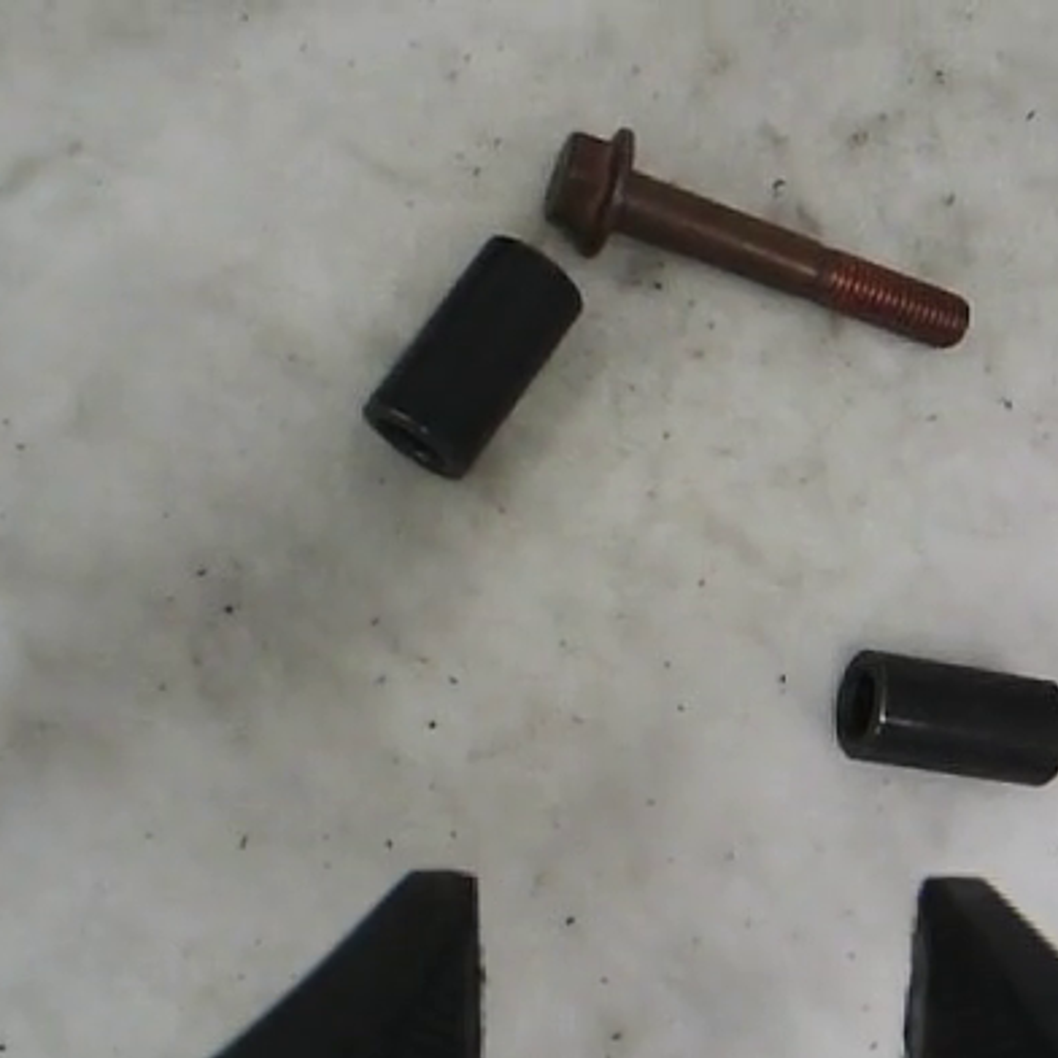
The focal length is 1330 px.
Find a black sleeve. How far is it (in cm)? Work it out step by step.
Location: (954, 719)
Edges: (945, 774), (962, 664)
Size in the image = sqrt((962 - 945)**2 + (774 - 664)**2) = 111 px
Actual size ~ 1.7 cm
Distance = focal length * actual size / size in the image = 1330 * 1.7 / 111 = 20.4 cm
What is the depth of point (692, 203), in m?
0.210
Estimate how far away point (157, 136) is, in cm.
19.9
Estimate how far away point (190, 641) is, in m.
0.191
